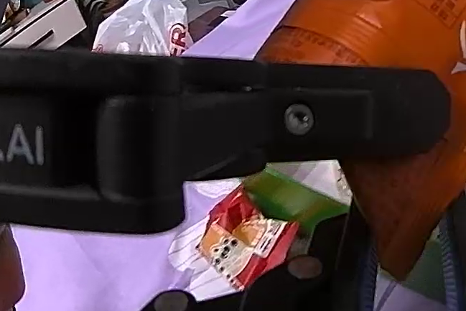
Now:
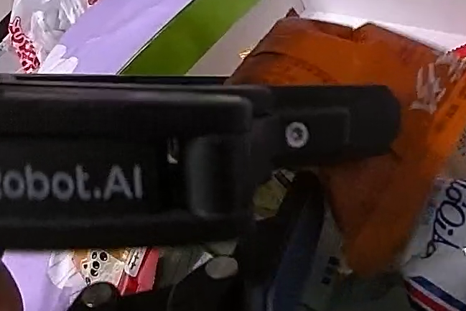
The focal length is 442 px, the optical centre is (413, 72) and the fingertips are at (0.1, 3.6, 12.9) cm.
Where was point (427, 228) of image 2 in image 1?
out of view
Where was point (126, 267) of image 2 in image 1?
[257, 251]
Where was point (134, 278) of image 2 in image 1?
[264, 260]
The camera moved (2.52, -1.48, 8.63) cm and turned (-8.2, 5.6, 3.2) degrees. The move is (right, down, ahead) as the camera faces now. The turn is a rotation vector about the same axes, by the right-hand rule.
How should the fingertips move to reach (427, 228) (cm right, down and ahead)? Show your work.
Same point in image 1: out of view, so can't triangulate
Depth by eye ≈ 12.8 cm
Right of the camera ≈ 0.4 cm
Down from the camera ≈ 4.7 cm
Offset = (right, down, depth) - fingertips = (0.4, 4.7, 12.8) - (0.1, 3.6, 12.9) = (0.3, 1.1, -0.1) cm
If I closed now, would that point be between the fingertips? maybe
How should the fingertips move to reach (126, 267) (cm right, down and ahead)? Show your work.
Same point in image 1: (257, 251)
Lens distortion: too large to triangulate
Depth by eye ≈ 17.5 cm
Right of the camera ≈ -14.8 cm
Down from the camera ≈ 10.0 cm
Offset = (right, down, depth) - fingertips = (-14.8, 10.0, 17.5) - (0.1, 3.6, 12.9) = (-14.9, 6.4, 4.6) cm
If I closed now, would that point be between the fingertips? no
